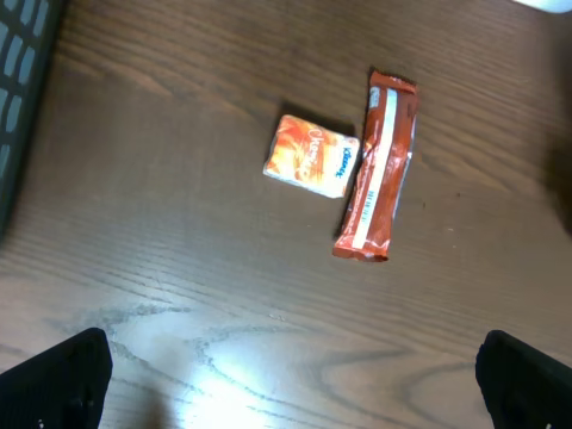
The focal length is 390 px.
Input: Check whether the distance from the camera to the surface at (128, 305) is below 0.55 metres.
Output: yep
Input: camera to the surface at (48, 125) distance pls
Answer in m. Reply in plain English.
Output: Measured from the camera, the surface at (48, 125) is 0.335 metres away.
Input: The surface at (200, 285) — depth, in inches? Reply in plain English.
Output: The surface at (200, 285) has a depth from the camera of 14.1 inches.
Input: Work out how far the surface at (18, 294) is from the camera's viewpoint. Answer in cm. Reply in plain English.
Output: Measured from the camera, the surface at (18, 294) is 34.0 centimetres away.
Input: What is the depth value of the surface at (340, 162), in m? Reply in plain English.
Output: From the viewpoint of this photo, the surface at (340, 162) is 0.338 metres away.
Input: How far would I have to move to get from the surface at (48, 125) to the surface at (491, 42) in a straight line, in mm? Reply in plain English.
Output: A straight line from the surface at (48, 125) to the surface at (491, 42) would be 424 millimetres long.
